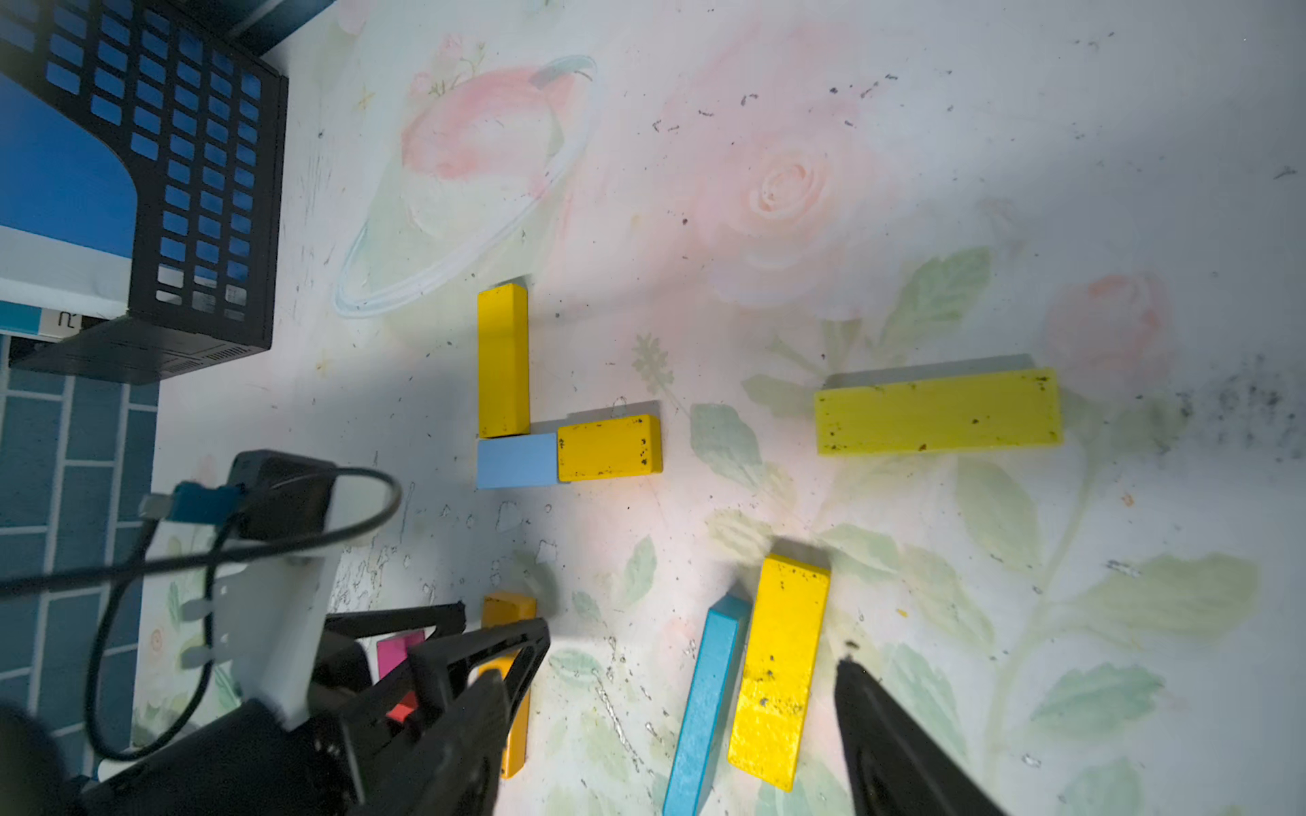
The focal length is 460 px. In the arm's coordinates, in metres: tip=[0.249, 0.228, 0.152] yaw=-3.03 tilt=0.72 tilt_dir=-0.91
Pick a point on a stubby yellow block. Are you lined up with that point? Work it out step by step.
Stubby yellow block: pixel (786, 613)
Going straight down, the gripper lands at: (775, 574)
Error right in the picture ≈ 0.005 m
Error up in the picture ≈ -0.016 m
Picture right, in the arm's axes = (cos(yaw), sin(yaw)) = (cos(-3.03), sin(-3.03)) = (-0.994, -0.111)
Picture up, in the arm's axes = (-sin(yaw), cos(yaw)) = (0.111, -0.994)
Move = error right * picture right + error up * picture up = 0.005 * (-0.994, -0.111) + (-0.016) * (0.111, -0.994) = (-0.007, 0.015) m
Goal = tip + move = (0.249, 0.228) + (-0.007, 0.015) = (0.242, 0.243) m
Distance to move = sqrt((-0.007)^2 + 0.015^2) = 0.017 m
Lined up (within 0.02 m)? 0.017 < 0.02, so yes
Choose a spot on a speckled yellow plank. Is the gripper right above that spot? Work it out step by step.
Speckled yellow plank: pixel (609, 449)
Going straight down, the gripper lands at: (775, 574)
Error right in the picture ≈ -0.087 m
Error up in the picture ≈ 0.056 m
Picture right, in the arm's axes = (cos(yaw), sin(yaw)) = (cos(-3.03), sin(-3.03)) = (-0.994, -0.111)
Picture up, in the arm's axes = (-sin(yaw), cos(yaw)) = (0.111, -0.994)
Move = error right * picture right + error up * picture up = -0.087 * (-0.994, -0.111) + 0.056 * (0.111, -0.994) = (0.093, -0.046) m
Goal = tip + move = (0.249, 0.228) + (0.093, -0.046) = (0.342, 0.182) m
Distance to move = sqrt(0.093^2 + (-0.046)^2) = 0.104 m
Lined up (within 0.02 m)? 0.104 >= 0.02, so no
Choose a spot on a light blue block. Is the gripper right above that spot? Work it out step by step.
Light blue block: pixel (514, 460)
Going straight down, the gripper lands at: (775, 574)
Error right in the picture ≈ -0.151 m
Error up in the picture ≈ 0.050 m
Picture right, in the arm's axes = (cos(yaw), sin(yaw)) = (cos(-3.03), sin(-3.03)) = (-0.994, -0.111)
Picture up, in the arm's axes = (-sin(yaw), cos(yaw)) = (0.111, -0.994)
Move = error right * picture right + error up * picture up = -0.151 * (-0.994, -0.111) + 0.050 * (0.111, -0.994) = (0.156, -0.033) m
Goal = tip + move = (0.249, 0.228) + (0.156, -0.033) = (0.405, 0.195) m
Distance to move = sqrt(0.156^2 + (-0.033)^2) = 0.159 m
Lined up (within 0.02 m)? 0.159 >= 0.02, so no
